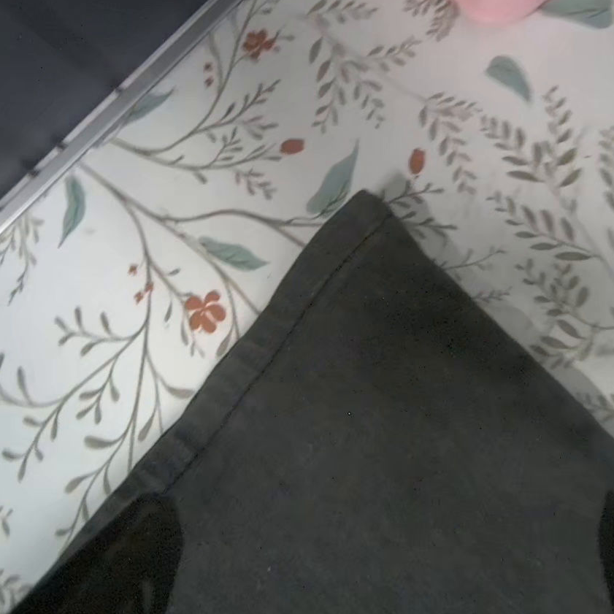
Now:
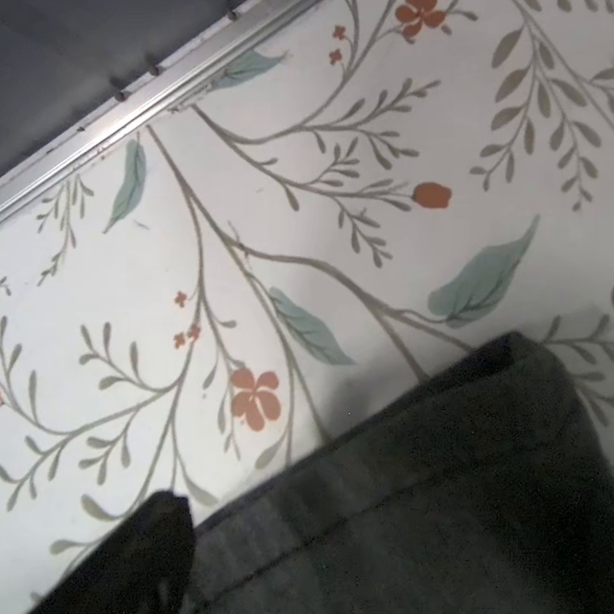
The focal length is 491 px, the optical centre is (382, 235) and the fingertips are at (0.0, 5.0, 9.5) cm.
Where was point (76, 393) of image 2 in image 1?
[61, 367]
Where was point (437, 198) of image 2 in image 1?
[296, 146]
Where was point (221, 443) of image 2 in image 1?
[188, 352]
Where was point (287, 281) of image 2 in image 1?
[210, 229]
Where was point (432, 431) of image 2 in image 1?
[317, 257]
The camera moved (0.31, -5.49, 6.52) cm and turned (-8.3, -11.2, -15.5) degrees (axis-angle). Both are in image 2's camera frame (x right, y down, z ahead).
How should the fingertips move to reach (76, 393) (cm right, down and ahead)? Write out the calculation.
Same point in image 1: (61, 367)
Lens distortion: small
Without the rotation = (61, 367) rotated by (8.3, 11.2, 15.5) degrees = (175, 217)
Parallax in y = 217 - 393 = -176 px
Pixels from centre = 217 - 235 = -18 px
Depth = (focal length * move down - pixels from centre * move ahead) / parallax = (491 * (-5.49) - (-18) * 6.52) / (-176) = (-2695.59 - (-117.36)) / (-176) = -2578.23 / (-176) = 14.6 cm
Right of the camera ≈ -9.1 cm
Down from the camera ≈ 4.4 cm
Offset = (right, down, depth) - fingertips = (-9.1, 4.4, 14.6) - (0.0, 5.0, 9.5) = (-9.1, -0.6, 5.1) cm
Between the fingers? no
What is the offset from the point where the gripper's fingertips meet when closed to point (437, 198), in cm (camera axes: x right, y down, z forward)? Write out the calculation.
Same point in image 1: (296, 146)
Lens distortion: small
Without the rotation = (296, 146) rotated by (8.3, 11.2, 15.5) degrees = (428, 64)
Parallax in y = 64 - 198 = -134 px
Pixels from centre = 64 - 235 = -171 px
Depth = (focal length * move down - pixels from centre * move ahead) / parallax = (491 * (-5.49) - (-171) * 6.52) / (-134) = (-2695.59 - (-1114.92)) / (-134) = -1580.67 / (-134) = 11.8 cm
Right of the camera = (x - centre x) * depth / focal length = (437 - 382) * 11.8 / 491 = 1.3 cm
Down from the camera = (y - centre y) * depth / focal length = (198 - 235) * 11.8 / 491 = -0.9 cm
Offset = (right, down, depth) - fingertips = (1.3, -0.9, 11.8) - (0.0, 5.0, 9.5) = (1.3, -5.9, 2.3) cm
Between the fingers? no
